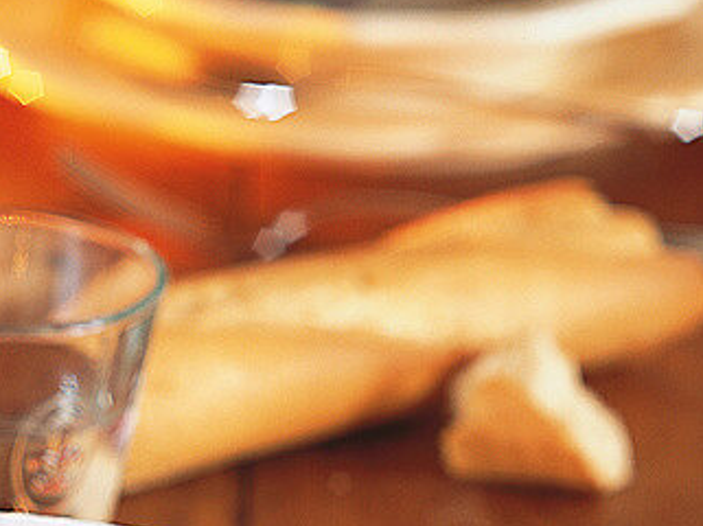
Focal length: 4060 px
What's the actual width across the baguette at (401, 321)?
Answer:
5 centimeters.
The baguette at (401, 321) — depth?
Answer:
121 centimeters.
